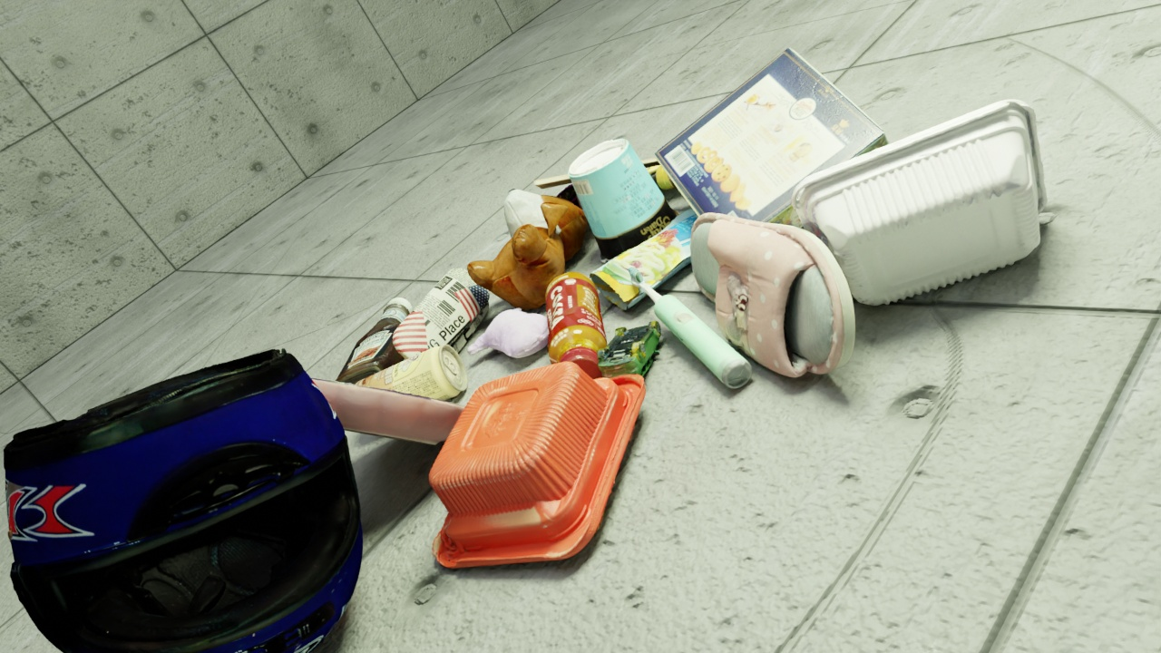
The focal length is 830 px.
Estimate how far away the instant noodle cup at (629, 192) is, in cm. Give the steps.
Opposite edges: (587, 150), (642, 241)
Real size ≈ 12.6 cm
Size in the image = sqrt((642 - 587)^2 + (241 - 150)^2) = 106 px
Depth = focal length * real size / size in the image = 830 * 12.6 / 106 = 98.7 cm
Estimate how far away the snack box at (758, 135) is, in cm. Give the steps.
Opposite edges: (694, 212), (844, 94)
Real size ≈ 19.4 cm
Size in the image = sqrt((844 - 694)^2 + (212 - 94)^2) = 191 px
Depth = focal length * real size / size in the image = 830 * 19.4 / 191 = 84.3 cm
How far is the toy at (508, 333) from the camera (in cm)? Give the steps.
Opposite edges: (477, 337), (547, 345)
Real size ≈ 7.7 cm
Size in the image = sqrt((547 - 477)^2 + (345 - 337)^2) = 70 px
Depth = focal length * real size / size in the image = 830 * 7.7 / 70 = 91.3 cm
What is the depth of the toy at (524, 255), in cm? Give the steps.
Opposite edges: (562, 198), (503, 300)
Real size ≈ 14.5 cm
Size in the image = sqrt((562 - 503)^2 + (300 - 198)^2) = 118 px
Depth = focal length * real size / size in the image = 830 * 14.5 / 118 = 102.0 cm
